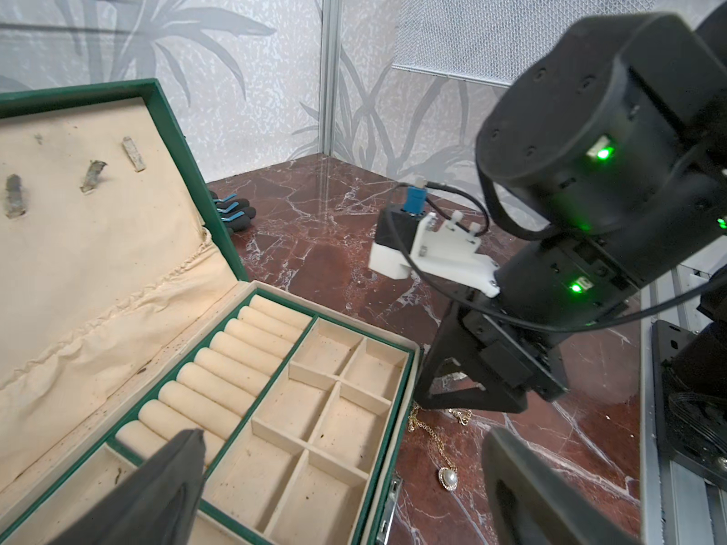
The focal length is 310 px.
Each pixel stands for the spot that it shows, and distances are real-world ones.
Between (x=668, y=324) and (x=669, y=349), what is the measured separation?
55 mm

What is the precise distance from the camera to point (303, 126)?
2.635ft

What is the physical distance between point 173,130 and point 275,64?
0.53 meters

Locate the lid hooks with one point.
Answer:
(15, 196)

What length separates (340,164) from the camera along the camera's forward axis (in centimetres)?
76.9

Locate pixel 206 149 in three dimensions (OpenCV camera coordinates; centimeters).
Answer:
(-32.9, -23.9, 61.0)

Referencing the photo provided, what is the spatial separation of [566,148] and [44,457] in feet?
0.99

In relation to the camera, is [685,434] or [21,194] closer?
[21,194]

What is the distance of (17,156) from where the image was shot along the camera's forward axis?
6.89 inches

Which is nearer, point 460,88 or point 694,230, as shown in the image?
point 694,230

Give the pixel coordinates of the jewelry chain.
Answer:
(440,443)

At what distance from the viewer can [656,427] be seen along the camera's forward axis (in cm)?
30.2

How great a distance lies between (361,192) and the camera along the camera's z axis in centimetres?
64.9

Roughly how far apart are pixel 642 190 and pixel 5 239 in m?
0.33

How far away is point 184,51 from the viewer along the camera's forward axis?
51.7cm

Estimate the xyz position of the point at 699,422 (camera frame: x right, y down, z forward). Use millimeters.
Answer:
(303, 127, 302)

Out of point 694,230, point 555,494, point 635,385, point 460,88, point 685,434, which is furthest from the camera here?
point 460,88

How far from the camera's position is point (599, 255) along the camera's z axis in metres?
0.17

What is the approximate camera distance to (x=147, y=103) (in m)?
0.25
